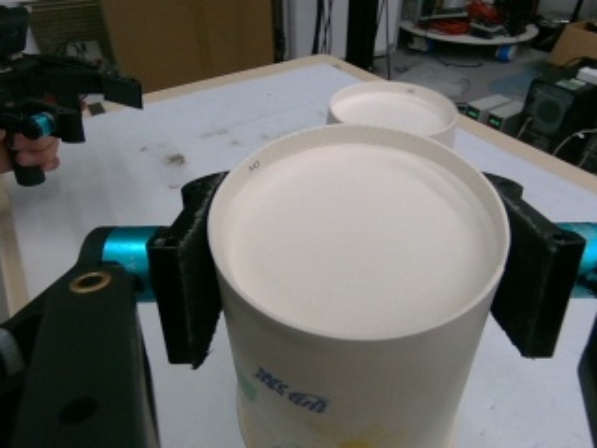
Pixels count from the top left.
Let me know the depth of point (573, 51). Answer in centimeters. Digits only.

216.1

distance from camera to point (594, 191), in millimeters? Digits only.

413

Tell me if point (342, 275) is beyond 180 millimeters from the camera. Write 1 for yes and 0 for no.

0

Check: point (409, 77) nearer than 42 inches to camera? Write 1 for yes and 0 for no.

0

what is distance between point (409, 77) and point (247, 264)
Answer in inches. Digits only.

102.6

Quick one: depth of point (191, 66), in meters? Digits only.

1.943

